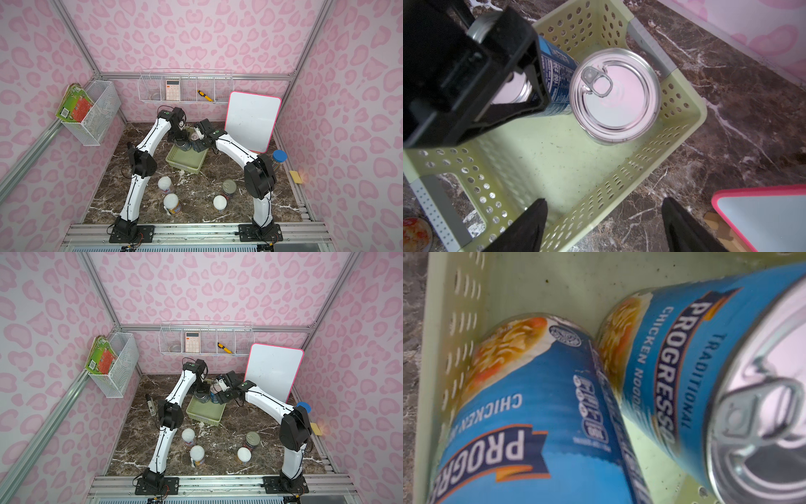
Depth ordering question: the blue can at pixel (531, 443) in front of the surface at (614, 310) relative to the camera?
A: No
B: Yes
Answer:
B
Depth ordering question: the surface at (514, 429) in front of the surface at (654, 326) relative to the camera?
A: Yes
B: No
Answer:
A
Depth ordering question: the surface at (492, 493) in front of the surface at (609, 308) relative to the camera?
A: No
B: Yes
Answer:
B
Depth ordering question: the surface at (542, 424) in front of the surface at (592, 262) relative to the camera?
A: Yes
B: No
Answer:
A
